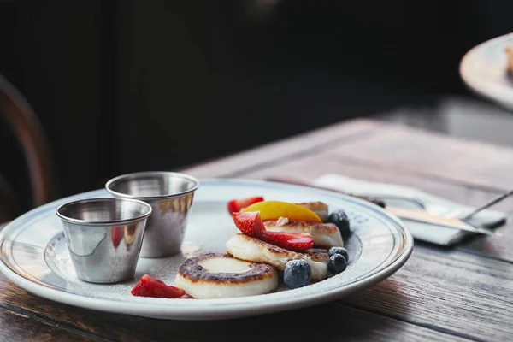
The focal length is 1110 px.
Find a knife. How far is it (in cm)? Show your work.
Position in the image: (401, 211)
Endpoints: (266, 179), (500, 235)
Span in pixels = √((500 − 266)² + (235 − 179)²) = 241 px
True span ≈ 18.4 cm
Distance from the camera = focal length × true span ÷ span in pixels = 1110 × 18.4 ÷ 241 = 84.7 cm
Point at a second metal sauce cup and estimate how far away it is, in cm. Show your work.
Position in the image: (162, 204)
Endpoints: (145, 172), (177, 252)
Span in pixels = √((177 − 145)² + (252 − 172)²) = 86 px
True span ≈ 6.0 cm
Distance from the camera = focal length × true span ÷ span in pixels = 1110 × 6.0 ÷ 86 = 77.4 cm
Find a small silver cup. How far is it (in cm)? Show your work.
Position in the image: (104, 237)
Endpoints: (103, 282), (106, 198)
Span in pixels = √((106 − 103)² + (282 − 198)²) = 84 px
True span ≈ 5.3 cm
Distance from the camera = focal length × true span ÷ span in pixels = 1110 × 5.3 ÷ 84 = 70.0 cm
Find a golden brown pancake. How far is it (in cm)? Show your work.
Position in the image: (225, 277)
Endpoints: (176, 275), (277, 279)
Span in pixels = √((277 − 176)² + (279 − 275)²) = 101 px
True span ≈ 6.2 cm
Distance from the camera = focal length × true span ÷ span in pixels = 1110 × 6.2 ÷ 101 = 68.1 cm
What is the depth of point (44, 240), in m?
0.766
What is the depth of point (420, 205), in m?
0.889
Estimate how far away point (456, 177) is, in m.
1.045
